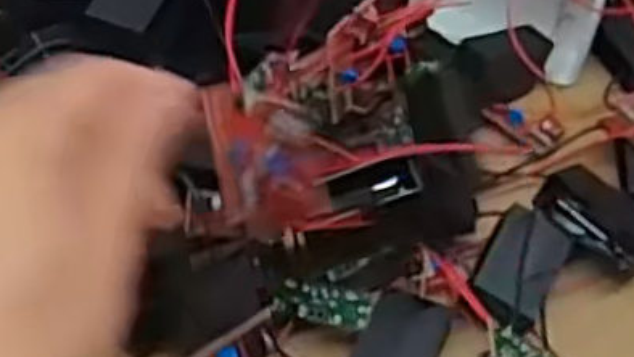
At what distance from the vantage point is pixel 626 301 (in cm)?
42.5

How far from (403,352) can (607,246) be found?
0.327 feet

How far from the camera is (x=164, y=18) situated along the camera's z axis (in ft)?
1.514

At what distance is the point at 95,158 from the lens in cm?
27.2

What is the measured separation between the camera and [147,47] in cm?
45.6

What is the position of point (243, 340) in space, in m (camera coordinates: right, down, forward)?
(-0.026, 0.058, 0.378)

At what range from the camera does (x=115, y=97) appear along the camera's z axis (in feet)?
0.923

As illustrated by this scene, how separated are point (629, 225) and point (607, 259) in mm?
17

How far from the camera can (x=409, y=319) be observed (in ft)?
1.330

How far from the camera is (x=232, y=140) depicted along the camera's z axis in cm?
34.9

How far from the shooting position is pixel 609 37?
0.518 meters

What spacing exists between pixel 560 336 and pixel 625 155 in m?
0.097

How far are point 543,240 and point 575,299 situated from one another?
1.24 inches

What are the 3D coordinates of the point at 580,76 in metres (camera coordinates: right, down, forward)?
(0.129, -0.050, 0.526)

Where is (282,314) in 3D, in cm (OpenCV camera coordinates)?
(-1.4, 5.3, 41.0)

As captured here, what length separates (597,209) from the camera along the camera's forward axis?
1.451 ft
